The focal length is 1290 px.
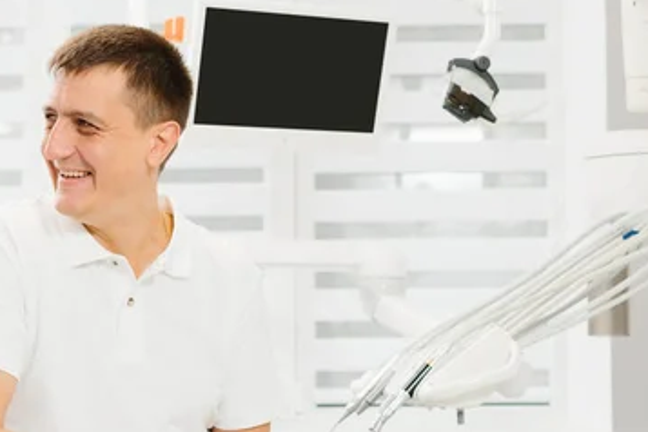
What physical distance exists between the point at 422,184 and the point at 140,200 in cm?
149

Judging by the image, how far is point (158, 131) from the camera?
6.38 feet

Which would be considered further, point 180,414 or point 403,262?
point 403,262

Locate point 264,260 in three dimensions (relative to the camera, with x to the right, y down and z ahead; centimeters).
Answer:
(-12, 9, 262)

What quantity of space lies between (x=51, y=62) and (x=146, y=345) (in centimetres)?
44

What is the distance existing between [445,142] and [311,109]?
0.69 m

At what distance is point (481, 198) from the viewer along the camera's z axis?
3.28 m

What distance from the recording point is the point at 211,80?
102 inches

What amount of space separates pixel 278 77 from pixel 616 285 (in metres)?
0.79

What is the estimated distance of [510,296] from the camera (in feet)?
7.61

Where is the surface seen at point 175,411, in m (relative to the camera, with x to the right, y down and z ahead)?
(-0.21, 0.28, 1.85)

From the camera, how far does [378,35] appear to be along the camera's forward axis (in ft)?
8.81

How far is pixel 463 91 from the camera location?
2475mm

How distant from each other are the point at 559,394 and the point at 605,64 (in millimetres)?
851

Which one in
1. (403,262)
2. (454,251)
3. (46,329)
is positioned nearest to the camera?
(46,329)

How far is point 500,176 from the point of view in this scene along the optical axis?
3.31 m

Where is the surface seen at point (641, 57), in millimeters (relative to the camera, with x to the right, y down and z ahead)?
(583, -291, 2425)

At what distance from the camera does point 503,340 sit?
2244mm

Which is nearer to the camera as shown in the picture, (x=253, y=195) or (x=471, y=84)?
(x=471, y=84)

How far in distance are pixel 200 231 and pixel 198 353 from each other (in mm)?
227

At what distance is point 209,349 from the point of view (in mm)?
1915

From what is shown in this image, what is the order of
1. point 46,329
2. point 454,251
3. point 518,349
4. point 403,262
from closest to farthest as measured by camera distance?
point 46,329
point 518,349
point 403,262
point 454,251

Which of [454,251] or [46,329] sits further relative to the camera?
[454,251]
